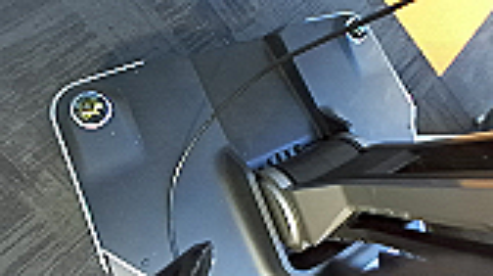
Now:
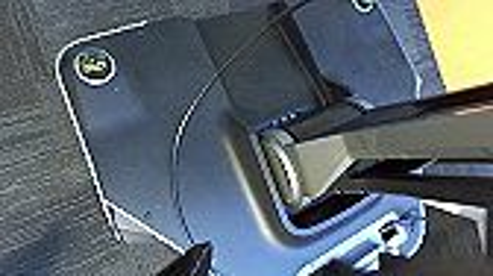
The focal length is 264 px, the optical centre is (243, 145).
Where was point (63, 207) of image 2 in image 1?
out of view
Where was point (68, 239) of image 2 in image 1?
out of view
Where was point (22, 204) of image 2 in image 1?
out of view
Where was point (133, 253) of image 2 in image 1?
out of view
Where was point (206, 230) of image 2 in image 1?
out of view
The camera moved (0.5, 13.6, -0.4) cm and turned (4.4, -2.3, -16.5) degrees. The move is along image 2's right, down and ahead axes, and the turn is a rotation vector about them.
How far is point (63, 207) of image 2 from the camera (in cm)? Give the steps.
In image 1: out of view, so can't triangulate
Depth ≈ 59.6 cm
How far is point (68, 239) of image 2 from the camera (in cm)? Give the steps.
In image 1: out of view, so can't triangulate
Depth ≈ 59.1 cm
